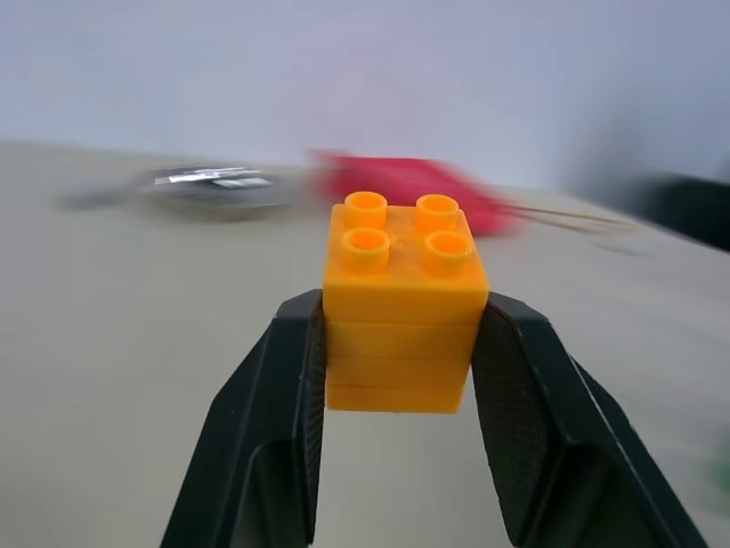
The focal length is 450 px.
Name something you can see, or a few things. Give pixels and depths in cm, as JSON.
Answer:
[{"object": "orange brick", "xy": [404, 301], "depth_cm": 8.6}]

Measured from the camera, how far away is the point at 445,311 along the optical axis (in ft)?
0.285

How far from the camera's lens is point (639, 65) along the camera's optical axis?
32.79 inches

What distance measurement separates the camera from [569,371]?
0.066 metres

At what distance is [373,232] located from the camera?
0.296 feet

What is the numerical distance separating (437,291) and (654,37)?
39.40 inches

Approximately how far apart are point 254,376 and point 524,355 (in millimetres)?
41

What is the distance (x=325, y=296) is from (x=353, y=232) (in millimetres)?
14

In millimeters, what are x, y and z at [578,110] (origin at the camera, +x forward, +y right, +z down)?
(845, 406, -315)

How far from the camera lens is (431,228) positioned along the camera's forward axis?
99mm

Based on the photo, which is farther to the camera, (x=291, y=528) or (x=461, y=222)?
(x=461, y=222)

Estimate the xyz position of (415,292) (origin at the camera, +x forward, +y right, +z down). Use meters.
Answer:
(0.085, 0.010, 0.003)

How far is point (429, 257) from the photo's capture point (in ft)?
0.284

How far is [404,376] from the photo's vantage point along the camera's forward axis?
0.319 ft

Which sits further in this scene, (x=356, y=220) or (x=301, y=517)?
(x=356, y=220)

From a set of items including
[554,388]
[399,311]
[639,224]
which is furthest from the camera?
[639,224]

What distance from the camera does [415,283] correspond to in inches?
3.34

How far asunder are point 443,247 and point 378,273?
0.050ft
